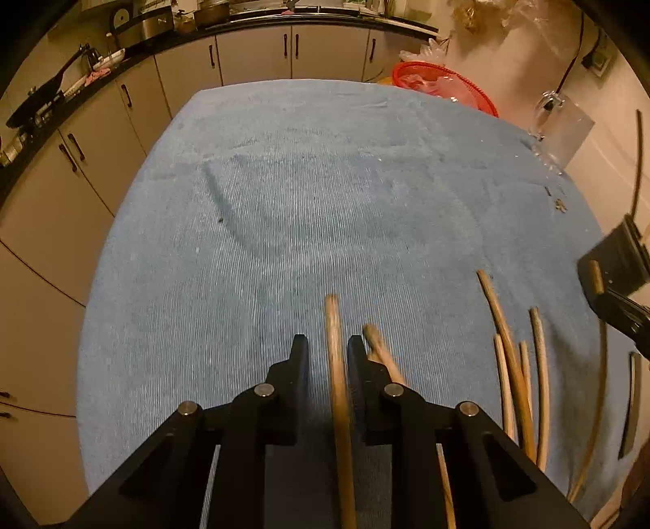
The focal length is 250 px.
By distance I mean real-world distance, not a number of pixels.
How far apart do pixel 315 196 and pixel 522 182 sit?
26.5cm

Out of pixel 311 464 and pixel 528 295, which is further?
pixel 528 295

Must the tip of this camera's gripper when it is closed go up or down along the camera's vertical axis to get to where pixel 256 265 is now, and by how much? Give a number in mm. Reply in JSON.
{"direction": "up", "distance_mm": 43}

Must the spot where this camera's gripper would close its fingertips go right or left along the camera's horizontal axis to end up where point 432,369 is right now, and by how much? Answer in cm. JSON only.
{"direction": "right", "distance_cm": 6.0}

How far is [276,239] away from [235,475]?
0.422ft

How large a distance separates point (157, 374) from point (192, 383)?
2.3cm

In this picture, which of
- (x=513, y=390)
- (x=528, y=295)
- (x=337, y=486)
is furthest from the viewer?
(x=528, y=295)

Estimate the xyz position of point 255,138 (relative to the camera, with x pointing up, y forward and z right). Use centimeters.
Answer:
(13.1, 20.0, -6.4)

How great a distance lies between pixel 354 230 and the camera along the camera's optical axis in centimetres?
15.7

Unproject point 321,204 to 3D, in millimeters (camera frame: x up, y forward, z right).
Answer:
(51, 165, -2)

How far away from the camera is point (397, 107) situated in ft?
0.837

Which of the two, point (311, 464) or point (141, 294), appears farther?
point (141, 294)

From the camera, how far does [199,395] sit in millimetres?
106

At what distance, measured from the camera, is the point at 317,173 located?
0.180 meters

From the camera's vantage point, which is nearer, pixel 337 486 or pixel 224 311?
pixel 337 486

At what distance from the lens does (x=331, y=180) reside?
0.177 m

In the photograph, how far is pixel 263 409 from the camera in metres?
0.069

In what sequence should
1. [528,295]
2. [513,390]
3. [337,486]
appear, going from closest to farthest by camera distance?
[337,486] → [513,390] → [528,295]

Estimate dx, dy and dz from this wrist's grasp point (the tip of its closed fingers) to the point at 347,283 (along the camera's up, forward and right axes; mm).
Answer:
(33, 11, 14)

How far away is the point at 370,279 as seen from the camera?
0.472ft

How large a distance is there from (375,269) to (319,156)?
112 mm

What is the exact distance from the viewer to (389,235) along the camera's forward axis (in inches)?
6.22

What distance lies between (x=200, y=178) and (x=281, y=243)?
97mm

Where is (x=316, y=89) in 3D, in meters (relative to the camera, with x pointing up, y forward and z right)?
(0.253, 0.263, -0.010)

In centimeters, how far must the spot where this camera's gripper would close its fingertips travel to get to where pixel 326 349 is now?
0.7

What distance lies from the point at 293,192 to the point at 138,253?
121 millimetres

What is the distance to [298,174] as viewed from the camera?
0.585 feet
